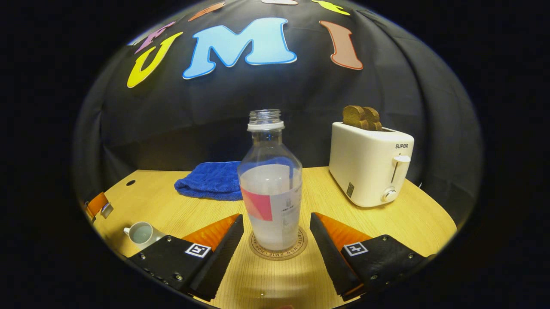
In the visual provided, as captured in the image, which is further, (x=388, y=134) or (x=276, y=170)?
(x=388, y=134)

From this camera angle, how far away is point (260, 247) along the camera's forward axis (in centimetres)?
14.0

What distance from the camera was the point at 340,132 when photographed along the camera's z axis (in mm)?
266

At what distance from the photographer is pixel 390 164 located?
154 mm

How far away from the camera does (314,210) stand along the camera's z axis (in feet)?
0.72

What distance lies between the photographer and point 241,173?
0.307 ft

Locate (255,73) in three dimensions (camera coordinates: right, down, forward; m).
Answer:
(-0.054, -0.257, 0.294)

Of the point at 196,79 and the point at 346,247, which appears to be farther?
the point at 196,79

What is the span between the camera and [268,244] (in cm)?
12.0

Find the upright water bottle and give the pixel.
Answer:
(271, 189)

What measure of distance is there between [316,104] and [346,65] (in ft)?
0.72

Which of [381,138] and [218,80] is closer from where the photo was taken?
[381,138]

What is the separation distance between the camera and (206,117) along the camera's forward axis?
1.074 feet

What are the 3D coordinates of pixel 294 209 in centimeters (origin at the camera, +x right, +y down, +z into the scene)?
(1.5, 4.7, 10.2)

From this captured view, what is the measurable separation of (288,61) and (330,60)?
0.458 feet

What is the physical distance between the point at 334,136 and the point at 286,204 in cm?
26.6

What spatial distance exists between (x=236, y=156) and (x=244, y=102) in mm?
176

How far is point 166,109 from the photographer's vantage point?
0.30m
